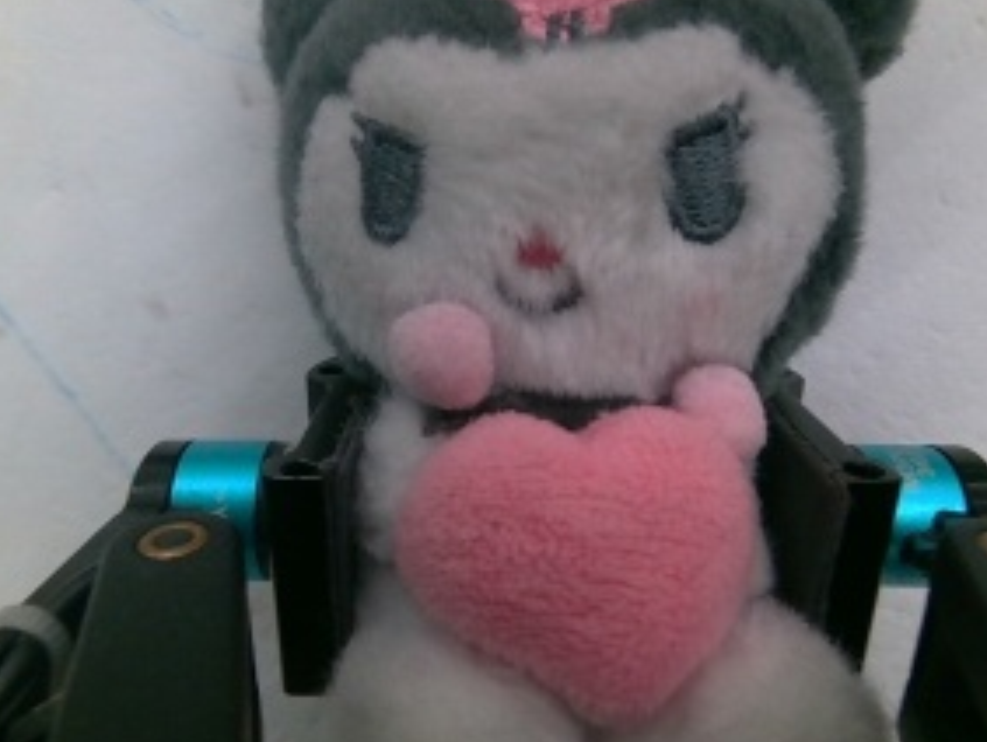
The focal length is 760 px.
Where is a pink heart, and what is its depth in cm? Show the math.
Location: (579, 533)
Edge pixels: (447, 441), (730, 623)
Size in pixels = sqrt((730 - 447)**2 + (623 - 441)**2) = 336 px
Physical size ~ 2.6 cm
Distance = focal length * physical size / size in pixels = 760 * 2.6 / 336 = 5.9 cm
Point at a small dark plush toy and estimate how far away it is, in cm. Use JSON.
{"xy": [572, 117], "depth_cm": 5.8}
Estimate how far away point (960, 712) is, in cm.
6.5
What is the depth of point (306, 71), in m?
0.068
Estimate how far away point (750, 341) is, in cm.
6.5
